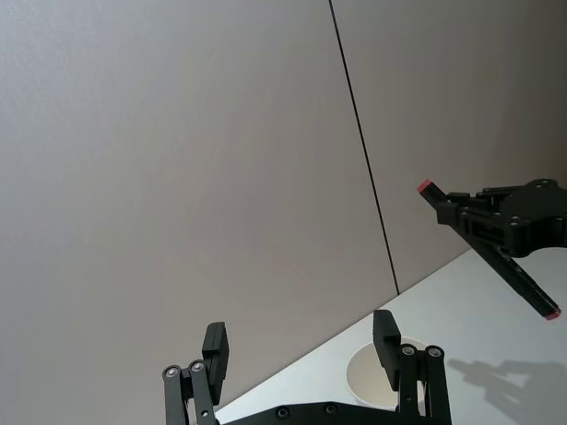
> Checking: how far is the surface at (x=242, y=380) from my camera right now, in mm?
509 mm
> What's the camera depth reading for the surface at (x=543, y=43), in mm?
686 mm
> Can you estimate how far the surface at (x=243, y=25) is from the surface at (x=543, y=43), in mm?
607 mm
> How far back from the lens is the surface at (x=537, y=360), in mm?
425 mm
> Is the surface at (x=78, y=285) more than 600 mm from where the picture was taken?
no
